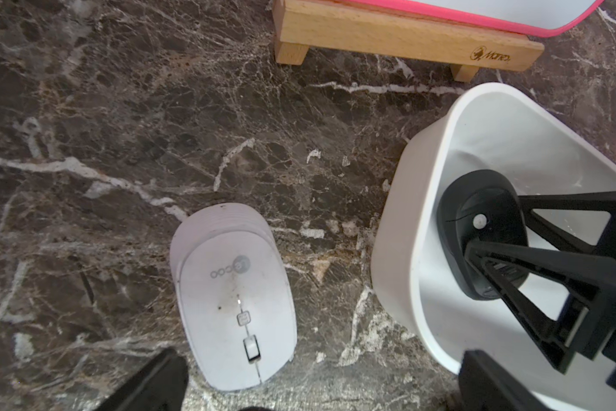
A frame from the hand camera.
Which way is the white mouse from the fingertips, left or right, and how far? Measure in meters.
left 0.045 metres
gripper-frame offset to the wooden stand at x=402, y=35? Measure in meters.
right 0.046 metres, then up 0.090 metres, then forward 0.130 metres
if the hand moves 0.024 metres straight ahead, does it still fall short of the white mouse
yes
